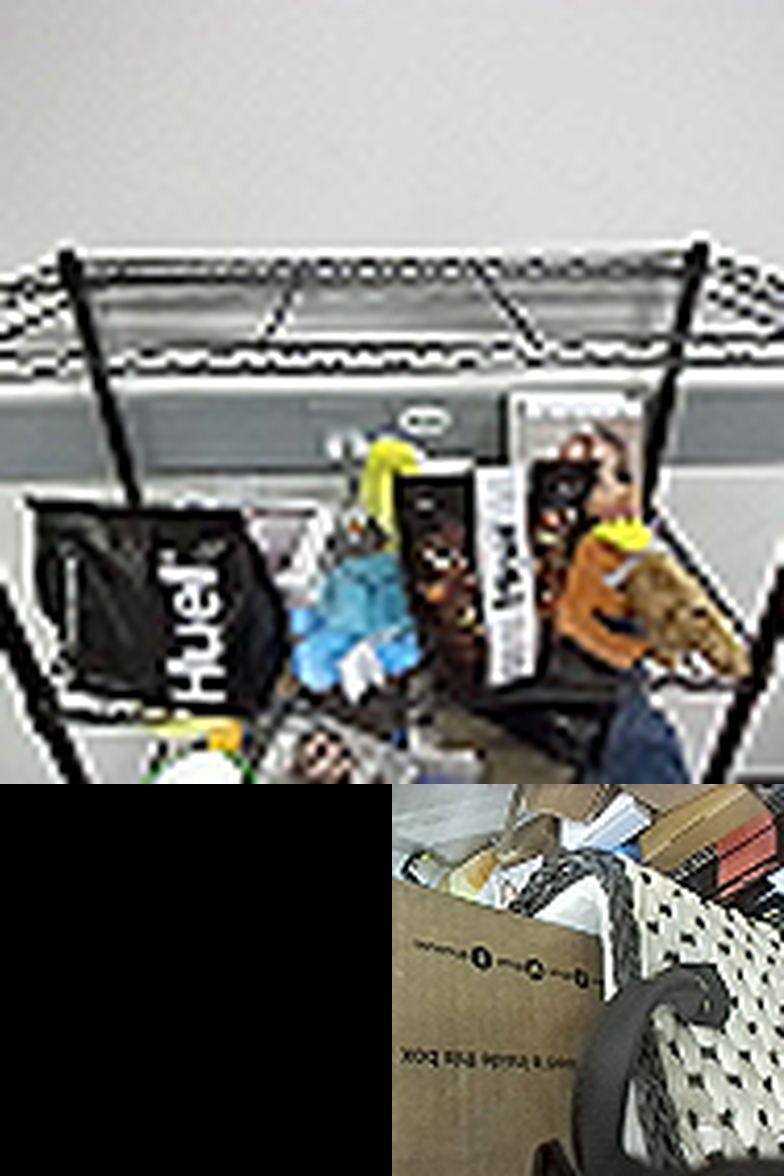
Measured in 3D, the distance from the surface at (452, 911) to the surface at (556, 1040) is 4 inches.
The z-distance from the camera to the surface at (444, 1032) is 7 inches.
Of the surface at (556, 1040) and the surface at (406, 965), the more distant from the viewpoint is the surface at (556, 1040).
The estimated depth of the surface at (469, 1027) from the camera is 8 inches.
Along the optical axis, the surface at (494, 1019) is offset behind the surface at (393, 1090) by 2 inches.
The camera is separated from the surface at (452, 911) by 8 inches.
